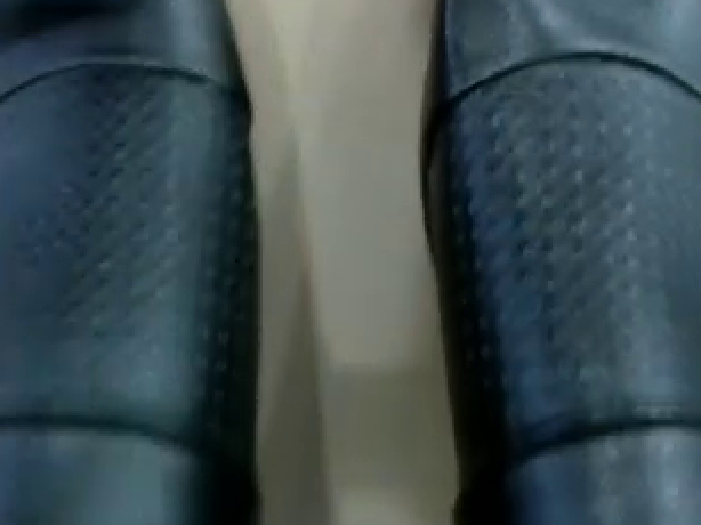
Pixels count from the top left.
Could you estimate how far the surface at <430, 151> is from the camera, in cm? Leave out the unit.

19.4

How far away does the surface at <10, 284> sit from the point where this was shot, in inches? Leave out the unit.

6.3

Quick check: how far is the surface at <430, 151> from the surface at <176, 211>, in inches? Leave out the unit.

2.4

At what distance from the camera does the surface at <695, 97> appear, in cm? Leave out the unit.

18.2

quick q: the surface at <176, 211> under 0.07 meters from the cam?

No

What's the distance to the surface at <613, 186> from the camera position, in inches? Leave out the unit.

6.7

